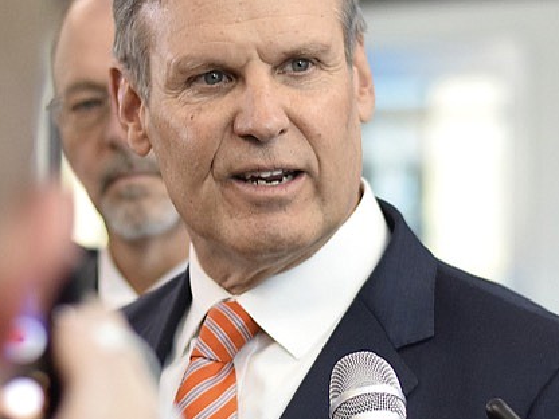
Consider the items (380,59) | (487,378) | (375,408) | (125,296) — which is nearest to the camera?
(375,408)

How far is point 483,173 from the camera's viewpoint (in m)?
8.44

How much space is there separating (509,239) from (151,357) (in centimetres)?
585

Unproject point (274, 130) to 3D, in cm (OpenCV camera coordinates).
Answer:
(-1, -13, 248)

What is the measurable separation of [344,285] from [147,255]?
1.24 meters

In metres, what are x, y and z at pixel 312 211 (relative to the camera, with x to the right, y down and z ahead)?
(0.05, 0.00, 2.45)

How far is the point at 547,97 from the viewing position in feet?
27.0

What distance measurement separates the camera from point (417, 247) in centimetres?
247

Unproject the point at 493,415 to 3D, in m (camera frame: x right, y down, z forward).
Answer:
(0.25, 0.24, 1.72)

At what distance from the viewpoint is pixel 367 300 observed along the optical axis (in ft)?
7.83

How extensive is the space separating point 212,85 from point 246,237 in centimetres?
28

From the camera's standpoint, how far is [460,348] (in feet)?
7.58

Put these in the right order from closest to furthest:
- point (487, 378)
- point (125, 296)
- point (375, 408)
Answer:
point (375, 408) < point (487, 378) < point (125, 296)

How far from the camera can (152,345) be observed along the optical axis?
8.77ft

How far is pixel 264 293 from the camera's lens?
246 cm

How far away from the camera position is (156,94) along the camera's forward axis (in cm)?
265

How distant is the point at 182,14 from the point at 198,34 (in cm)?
5

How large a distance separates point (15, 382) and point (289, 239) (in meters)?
1.00

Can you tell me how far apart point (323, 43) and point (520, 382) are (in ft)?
2.21

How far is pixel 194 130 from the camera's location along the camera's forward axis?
2.56 meters

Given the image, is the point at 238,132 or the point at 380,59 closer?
the point at 238,132

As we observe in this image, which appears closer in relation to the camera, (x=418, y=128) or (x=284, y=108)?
(x=284, y=108)

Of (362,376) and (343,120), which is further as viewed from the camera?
(343,120)
